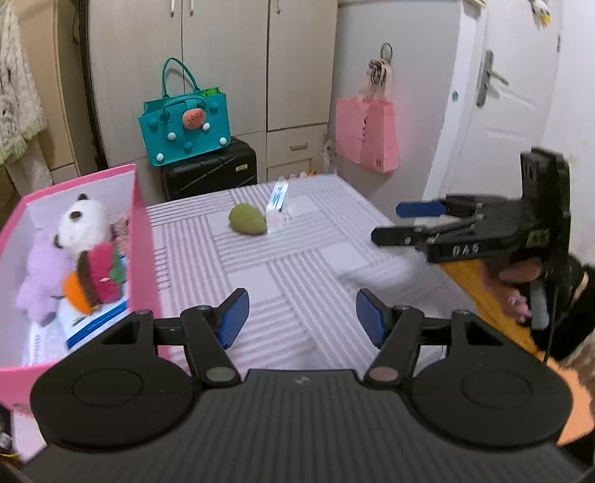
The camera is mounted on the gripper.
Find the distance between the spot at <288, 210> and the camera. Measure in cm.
45.3 cm
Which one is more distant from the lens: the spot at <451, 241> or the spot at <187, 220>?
The spot at <187, 220>
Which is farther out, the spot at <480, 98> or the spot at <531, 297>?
The spot at <480, 98>
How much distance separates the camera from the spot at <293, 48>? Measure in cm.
102.2 cm
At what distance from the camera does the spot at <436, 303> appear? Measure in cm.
31.0 cm
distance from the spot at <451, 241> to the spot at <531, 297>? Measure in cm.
11.9 cm
